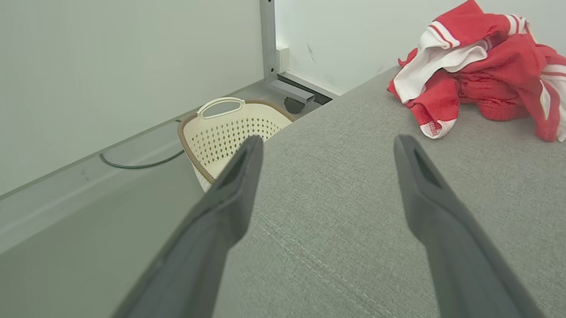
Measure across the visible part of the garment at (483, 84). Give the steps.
Real span ≈ 18.8 cm
Opposite edges: (421, 34), (554, 141)
Apparent span = sqrt((554 - 421)^2 + (141 - 34)^2) = 171 px
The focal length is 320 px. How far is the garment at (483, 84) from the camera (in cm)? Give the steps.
Depth = focal length * real span / apparent span = 320 * 18.8 / 171 = 35.2 cm
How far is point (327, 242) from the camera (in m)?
0.260
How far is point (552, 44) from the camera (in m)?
0.629
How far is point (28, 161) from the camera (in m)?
0.583
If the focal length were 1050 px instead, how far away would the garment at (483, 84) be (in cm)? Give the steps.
Depth = focal length * real span / apparent span = 1050 * 18.8 / 171 = 115.4 cm
